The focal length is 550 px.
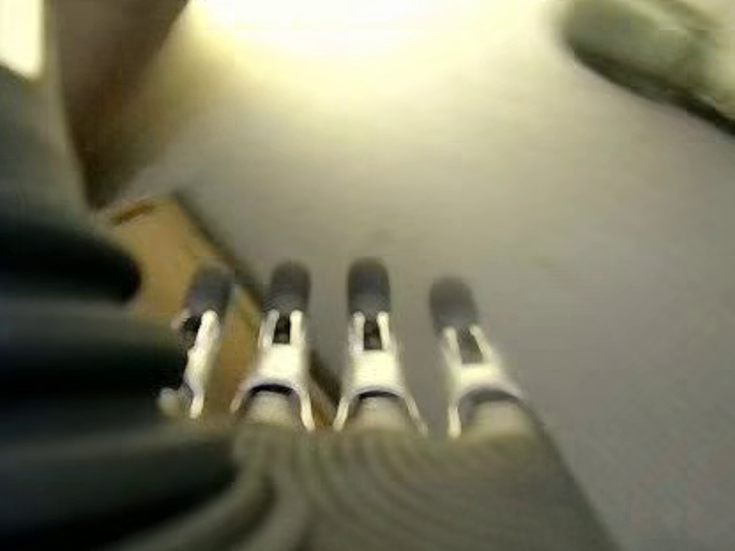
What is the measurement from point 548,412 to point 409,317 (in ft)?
0.500

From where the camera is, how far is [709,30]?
0.416m

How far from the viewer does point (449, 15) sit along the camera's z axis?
454 mm

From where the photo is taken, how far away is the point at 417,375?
0.597 m

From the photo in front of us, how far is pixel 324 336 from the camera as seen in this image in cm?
60.7

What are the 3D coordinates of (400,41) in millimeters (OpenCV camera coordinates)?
(29, -206, 470)

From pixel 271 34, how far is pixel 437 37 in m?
0.154

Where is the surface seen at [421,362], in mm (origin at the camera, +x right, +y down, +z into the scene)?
(52, 85, 591)

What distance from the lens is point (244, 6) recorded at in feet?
1.581

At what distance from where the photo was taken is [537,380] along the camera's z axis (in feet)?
1.861

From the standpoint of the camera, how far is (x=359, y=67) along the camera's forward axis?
0.487m

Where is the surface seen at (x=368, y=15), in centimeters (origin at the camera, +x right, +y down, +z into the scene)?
(0.1, -23.0, 46.6)

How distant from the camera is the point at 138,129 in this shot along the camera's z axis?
0.545m

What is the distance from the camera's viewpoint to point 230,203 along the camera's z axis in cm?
57.3
